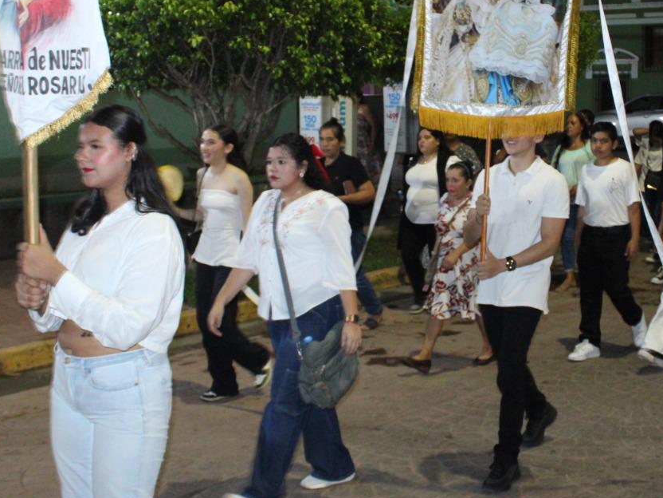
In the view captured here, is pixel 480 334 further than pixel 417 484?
Yes

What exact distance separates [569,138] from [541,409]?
520 centimetres

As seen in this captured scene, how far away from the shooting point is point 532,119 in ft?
20.3

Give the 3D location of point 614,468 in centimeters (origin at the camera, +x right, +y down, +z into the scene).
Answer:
(149, 116, 584)

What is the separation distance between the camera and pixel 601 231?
837 centimetres

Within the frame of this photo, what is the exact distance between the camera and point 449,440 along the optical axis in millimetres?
6437

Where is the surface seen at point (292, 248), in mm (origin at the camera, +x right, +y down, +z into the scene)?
(-181, -3, 5221)

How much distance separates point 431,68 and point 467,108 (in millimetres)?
390

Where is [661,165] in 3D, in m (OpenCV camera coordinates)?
(3.83, -0.96, 12.65)

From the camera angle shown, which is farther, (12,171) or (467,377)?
(12,171)

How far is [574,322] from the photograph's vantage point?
9792 mm

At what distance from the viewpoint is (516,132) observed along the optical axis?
6112 millimetres

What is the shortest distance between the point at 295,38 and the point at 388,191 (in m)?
5.25

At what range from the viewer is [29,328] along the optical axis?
379 inches

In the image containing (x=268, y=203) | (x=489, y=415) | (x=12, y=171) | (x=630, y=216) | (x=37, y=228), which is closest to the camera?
(x=37, y=228)

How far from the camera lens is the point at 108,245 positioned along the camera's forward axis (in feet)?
11.7

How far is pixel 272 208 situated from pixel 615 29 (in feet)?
106

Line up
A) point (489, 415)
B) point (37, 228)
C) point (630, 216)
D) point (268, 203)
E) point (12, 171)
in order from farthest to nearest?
point (12, 171)
point (630, 216)
point (489, 415)
point (268, 203)
point (37, 228)

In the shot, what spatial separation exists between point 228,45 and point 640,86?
25480 mm

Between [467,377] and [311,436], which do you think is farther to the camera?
[467,377]

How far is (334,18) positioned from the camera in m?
12.6

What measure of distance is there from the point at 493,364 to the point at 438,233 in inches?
42.8

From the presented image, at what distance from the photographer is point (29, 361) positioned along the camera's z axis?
348 inches
